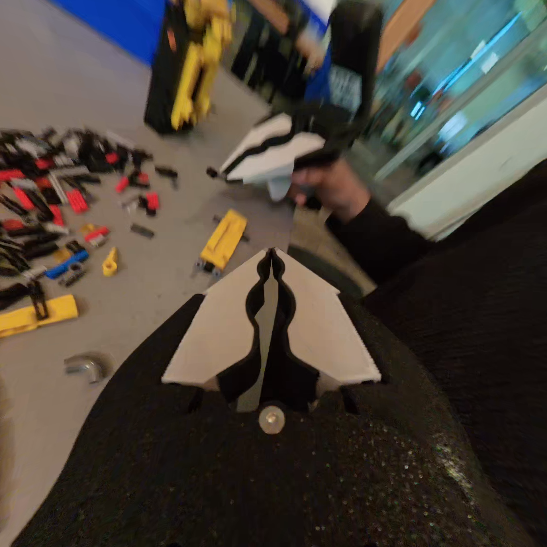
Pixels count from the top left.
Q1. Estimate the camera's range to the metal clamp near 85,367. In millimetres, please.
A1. ~121 mm.

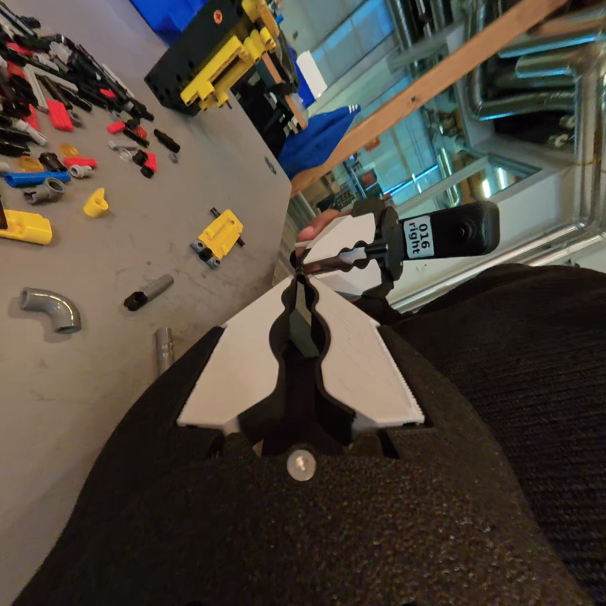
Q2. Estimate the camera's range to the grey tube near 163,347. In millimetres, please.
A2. ~126 mm.

